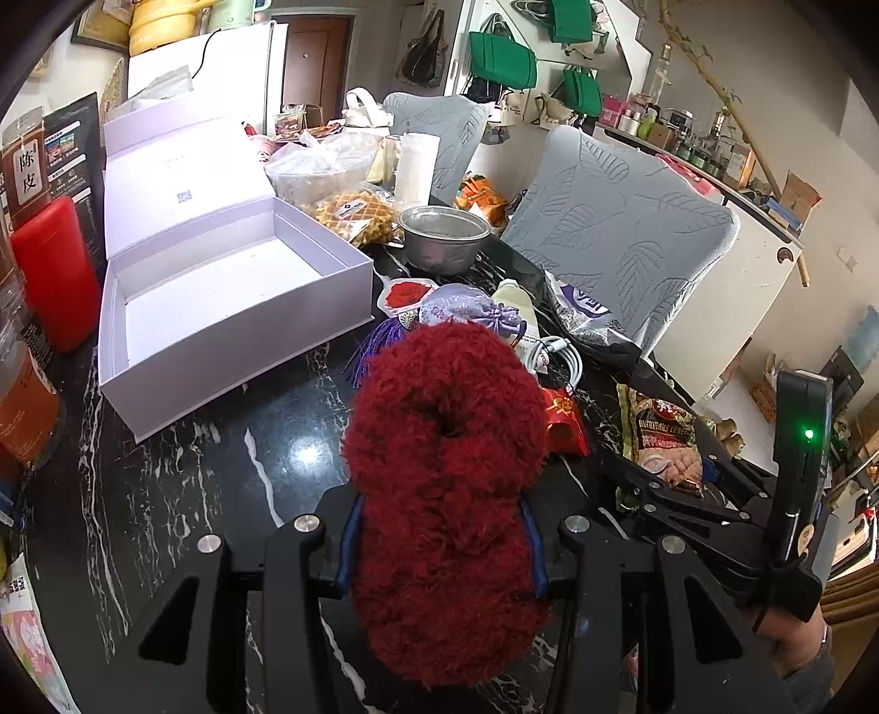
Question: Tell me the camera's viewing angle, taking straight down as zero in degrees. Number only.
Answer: 47

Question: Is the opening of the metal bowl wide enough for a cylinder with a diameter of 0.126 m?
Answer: No.

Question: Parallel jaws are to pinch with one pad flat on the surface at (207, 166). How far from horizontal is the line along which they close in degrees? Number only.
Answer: 61

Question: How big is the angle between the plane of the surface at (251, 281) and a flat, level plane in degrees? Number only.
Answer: 1

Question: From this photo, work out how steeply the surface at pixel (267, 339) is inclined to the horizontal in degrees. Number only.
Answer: 89

